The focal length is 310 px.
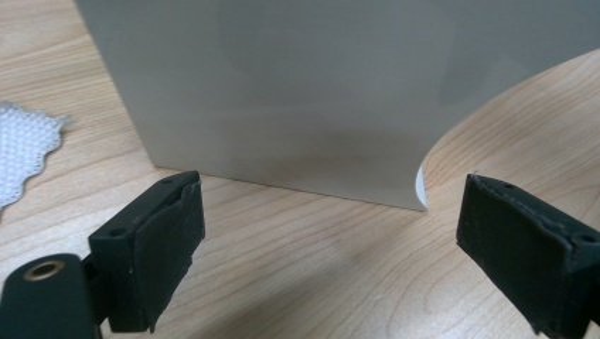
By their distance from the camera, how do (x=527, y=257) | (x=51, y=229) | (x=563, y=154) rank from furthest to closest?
1. (x=563, y=154)
2. (x=51, y=229)
3. (x=527, y=257)

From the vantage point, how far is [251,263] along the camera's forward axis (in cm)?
13.2

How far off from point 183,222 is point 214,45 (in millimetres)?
46

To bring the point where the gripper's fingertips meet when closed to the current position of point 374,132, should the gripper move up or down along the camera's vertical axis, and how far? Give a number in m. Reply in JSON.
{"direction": "up", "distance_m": 0.019}

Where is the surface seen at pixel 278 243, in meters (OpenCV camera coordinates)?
(-0.010, 0.033, 0.138)

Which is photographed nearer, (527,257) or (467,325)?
(527,257)

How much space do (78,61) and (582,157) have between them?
0.316 meters

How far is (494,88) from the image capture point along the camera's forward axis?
71 millimetres

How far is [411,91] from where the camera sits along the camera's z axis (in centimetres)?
7.7

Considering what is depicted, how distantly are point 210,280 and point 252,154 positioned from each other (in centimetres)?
5.6

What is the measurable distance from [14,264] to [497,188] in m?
0.167

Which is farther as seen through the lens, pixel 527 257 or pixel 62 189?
pixel 62 189

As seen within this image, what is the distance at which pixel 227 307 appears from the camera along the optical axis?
0.400 ft

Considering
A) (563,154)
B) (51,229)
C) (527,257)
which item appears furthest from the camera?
(563,154)

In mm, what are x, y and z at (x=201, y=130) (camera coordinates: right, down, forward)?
(-33, -13, 102)

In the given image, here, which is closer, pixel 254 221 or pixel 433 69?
pixel 433 69

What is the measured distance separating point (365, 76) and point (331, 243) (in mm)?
88

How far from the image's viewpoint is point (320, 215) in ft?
0.487

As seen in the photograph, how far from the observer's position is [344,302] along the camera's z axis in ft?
0.429

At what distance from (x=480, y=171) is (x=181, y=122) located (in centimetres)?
16.7

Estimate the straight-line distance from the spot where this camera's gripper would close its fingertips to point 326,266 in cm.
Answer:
4.3

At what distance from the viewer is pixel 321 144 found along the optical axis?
10.1 centimetres

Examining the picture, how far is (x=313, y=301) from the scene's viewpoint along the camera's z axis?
129 mm

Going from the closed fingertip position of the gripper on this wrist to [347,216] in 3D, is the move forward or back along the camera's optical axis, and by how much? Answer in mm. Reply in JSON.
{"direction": "forward", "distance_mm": 37}

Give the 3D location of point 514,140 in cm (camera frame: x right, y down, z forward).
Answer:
(14.0, -1.9, 19.9)

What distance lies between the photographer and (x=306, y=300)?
129 millimetres

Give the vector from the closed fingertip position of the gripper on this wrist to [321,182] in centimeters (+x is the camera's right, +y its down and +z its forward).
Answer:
(0.0, -0.2, 1.9)
